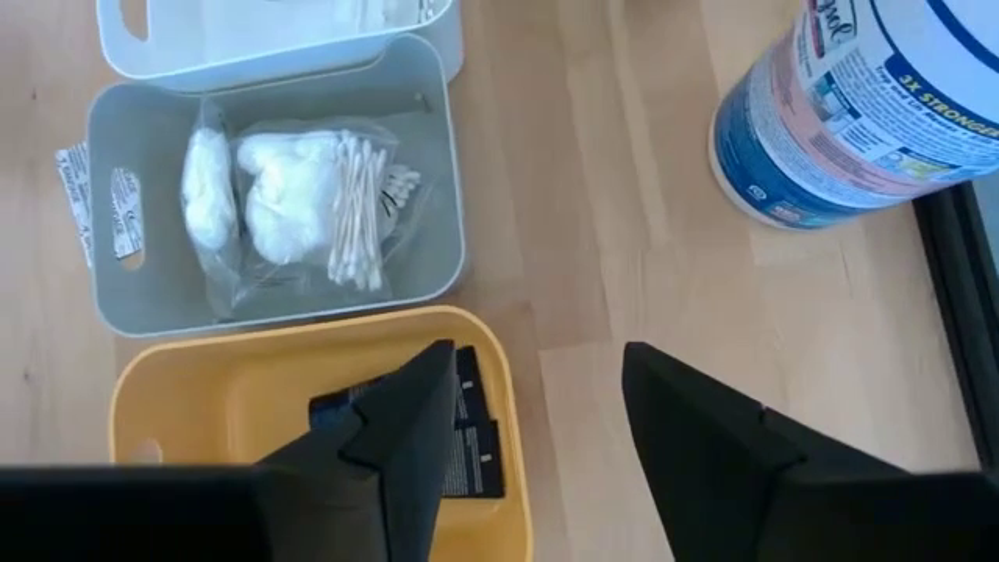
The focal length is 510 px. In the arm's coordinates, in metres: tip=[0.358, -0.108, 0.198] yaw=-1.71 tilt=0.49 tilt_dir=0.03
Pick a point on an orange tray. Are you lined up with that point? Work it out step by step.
Orange tray: at (213, 392)
Going straight down, the gripper lands at: (544, 348)
Error right in the picture ≈ -0.206 m
Error up in the picture ≈ -0.028 m
Picture right, in the arm's axes = (cos(yaw), sin(yaw)) = (cos(-1.71), sin(-1.71)) = (-0.139, -0.990)
Picture up, in the arm's axes = (-sin(yaw), cos(yaw)) = (0.990, -0.139)
Move = error right × picture right + error up × picture up = -0.206 × (-0.139, -0.990) + (-0.028) × (0.990, -0.139) = (0.001, 0.208) m
Target = tip + move = (0.358, -0.108) + (0.001, 0.208) = (0.359, 0.100) m
Length of the move = √(0.001² + 0.208²) = 0.208 m
Lined up (within 0.02 m)? 0.208 ≥ 0.02, so no
